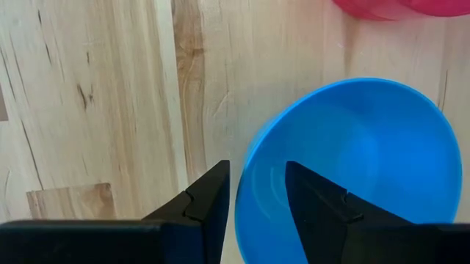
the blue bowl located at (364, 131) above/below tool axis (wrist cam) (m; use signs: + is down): -0.005
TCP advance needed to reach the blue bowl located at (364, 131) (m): 0.048
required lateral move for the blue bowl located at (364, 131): right
